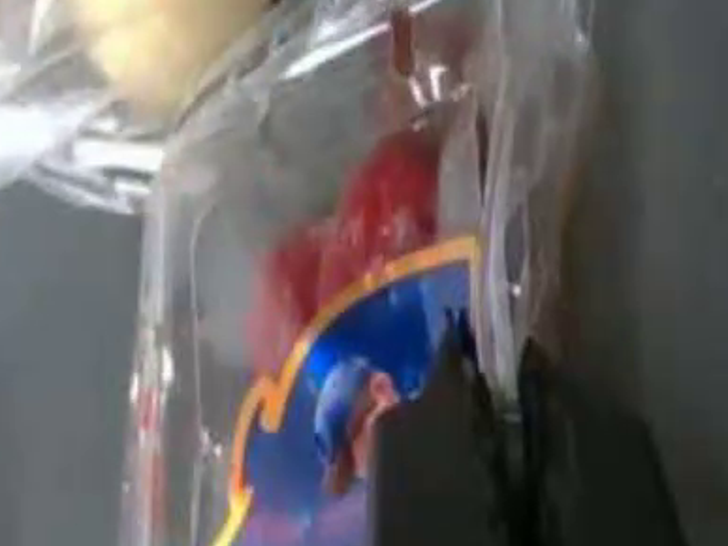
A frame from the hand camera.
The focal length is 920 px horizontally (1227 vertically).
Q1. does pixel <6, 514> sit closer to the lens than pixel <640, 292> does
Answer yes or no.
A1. No

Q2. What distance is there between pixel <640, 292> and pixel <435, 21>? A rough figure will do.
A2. About 54 millimetres.

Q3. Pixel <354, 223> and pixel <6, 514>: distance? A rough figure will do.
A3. It's about 201 millimetres.

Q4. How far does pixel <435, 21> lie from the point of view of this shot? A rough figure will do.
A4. Depth: 166 millimetres.

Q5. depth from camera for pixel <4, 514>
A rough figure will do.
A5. Maybe 312 millimetres.

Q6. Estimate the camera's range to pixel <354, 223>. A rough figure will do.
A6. 162 millimetres from the camera.

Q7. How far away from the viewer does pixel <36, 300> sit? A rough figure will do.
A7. 336 millimetres, roughly.

